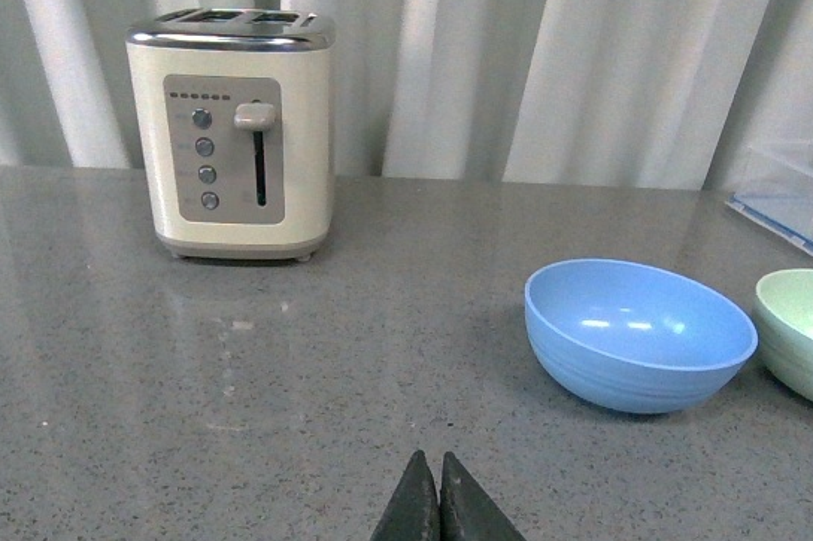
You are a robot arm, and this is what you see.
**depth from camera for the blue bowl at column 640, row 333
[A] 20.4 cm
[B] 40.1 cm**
[B] 40.1 cm

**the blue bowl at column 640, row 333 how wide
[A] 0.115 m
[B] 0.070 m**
[A] 0.115 m

